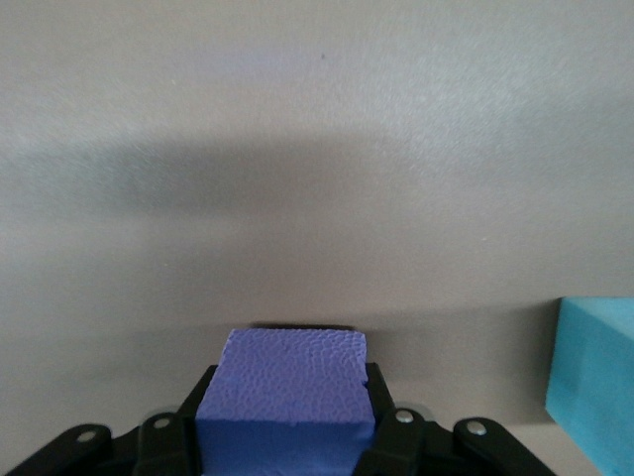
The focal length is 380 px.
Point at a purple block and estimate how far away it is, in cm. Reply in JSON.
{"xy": [284, 409], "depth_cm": 11.8}
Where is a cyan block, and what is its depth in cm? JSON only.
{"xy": [590, 387], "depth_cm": 14.9}
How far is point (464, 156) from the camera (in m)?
0.159
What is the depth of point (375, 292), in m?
0.174
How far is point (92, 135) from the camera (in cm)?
16.2
